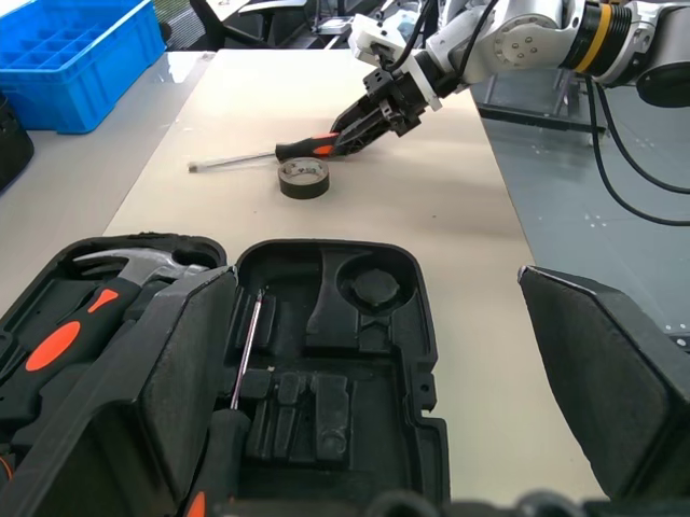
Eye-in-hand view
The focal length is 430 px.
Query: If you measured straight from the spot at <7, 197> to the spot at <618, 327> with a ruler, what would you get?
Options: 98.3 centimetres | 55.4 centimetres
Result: 55.4 centimetres
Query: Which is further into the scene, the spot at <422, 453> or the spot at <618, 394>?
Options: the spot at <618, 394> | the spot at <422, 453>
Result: the spot at <422, 453>
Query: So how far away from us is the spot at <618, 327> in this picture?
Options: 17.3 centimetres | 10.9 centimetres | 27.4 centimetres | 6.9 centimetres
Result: 6.9 centimetres
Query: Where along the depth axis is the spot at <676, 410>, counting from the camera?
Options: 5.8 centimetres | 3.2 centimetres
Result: 5.8 centimetres
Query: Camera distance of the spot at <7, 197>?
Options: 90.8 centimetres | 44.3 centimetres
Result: 44.3 centimetres
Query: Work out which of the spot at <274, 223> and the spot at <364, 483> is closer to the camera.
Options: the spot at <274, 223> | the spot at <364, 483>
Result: the spot at <364, 483>
